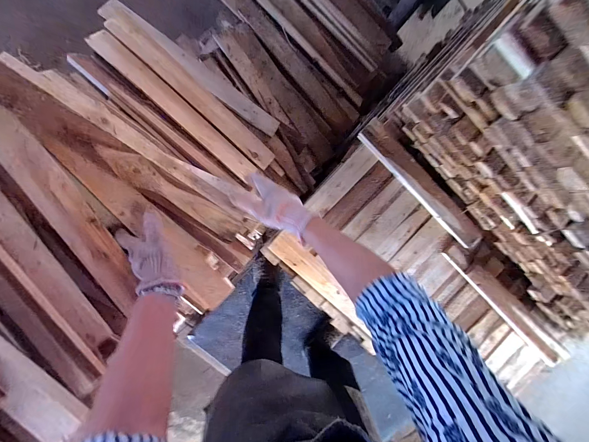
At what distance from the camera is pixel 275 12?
0.818 m

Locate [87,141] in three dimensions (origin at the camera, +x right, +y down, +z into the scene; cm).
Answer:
(-36.9, -14.1, 44.6)

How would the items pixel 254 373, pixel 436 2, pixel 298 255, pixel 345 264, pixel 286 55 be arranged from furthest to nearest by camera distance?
pixel 436 2 → pixel 286 55 → pixel 298 255 → pixel 254 373 → pixel 345 264

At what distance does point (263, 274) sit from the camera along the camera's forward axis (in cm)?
100.4

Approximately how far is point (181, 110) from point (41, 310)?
1.702 feet

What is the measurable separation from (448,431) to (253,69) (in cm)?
92.3

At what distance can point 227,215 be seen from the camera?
543 millimetres

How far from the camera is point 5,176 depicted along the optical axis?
0.426 metres

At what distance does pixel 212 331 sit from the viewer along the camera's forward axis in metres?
1.081

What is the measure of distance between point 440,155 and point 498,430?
616 mm

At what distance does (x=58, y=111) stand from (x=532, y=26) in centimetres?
73.6

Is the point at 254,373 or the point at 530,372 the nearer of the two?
the point at 254,373

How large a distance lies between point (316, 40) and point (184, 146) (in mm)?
608

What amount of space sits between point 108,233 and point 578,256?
3.266 feet

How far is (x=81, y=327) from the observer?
15.58 inches

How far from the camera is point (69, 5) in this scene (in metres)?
1.619

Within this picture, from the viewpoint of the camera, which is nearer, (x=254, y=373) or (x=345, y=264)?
(x=345, y=264)

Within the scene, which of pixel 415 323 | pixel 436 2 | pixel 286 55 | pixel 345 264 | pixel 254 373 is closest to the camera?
pixel 415 323

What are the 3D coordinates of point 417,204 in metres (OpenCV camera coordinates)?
(0.369, -0.048, 0.752)

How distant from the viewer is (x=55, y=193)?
0.428 m

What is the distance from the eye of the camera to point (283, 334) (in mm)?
1141

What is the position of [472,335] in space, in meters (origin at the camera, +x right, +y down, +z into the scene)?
(0.569, 0.366, 0.801)

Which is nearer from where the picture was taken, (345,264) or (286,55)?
(345,264)
